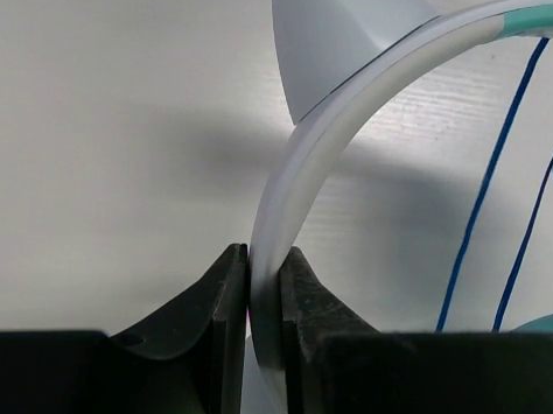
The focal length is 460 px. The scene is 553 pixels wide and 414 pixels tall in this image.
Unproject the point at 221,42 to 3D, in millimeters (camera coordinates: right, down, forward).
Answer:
(-29, -86, 237)

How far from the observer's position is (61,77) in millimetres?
227

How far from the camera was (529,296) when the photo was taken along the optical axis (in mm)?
260

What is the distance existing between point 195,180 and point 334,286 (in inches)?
3.65

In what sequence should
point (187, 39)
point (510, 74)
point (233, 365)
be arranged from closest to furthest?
point (233, 365) → point (187, 39) → point (510, 74)

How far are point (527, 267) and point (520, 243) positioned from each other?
0.049 ft

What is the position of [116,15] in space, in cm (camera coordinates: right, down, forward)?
(-8.1, -9.7, 23.0)

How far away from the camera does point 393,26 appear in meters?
0.118

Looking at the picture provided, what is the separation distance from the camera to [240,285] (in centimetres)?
11.7

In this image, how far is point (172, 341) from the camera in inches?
2.93

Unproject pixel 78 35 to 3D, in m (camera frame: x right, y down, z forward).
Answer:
(-0.099, -0.086, 0.228)

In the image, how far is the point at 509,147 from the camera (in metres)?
0.258

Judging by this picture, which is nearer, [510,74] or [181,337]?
[181,337]

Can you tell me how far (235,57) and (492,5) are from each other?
0.484 feet

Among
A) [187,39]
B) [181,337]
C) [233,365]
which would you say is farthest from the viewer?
[187,39]

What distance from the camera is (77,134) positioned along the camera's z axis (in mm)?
228

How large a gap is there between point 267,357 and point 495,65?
0.219 metres

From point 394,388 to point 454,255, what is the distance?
242 mm

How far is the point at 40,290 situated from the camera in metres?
0.227

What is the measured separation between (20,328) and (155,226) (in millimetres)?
83

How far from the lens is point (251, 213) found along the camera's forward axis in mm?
240

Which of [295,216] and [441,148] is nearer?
[295,216]

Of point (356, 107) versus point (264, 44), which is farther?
point (264, 44)
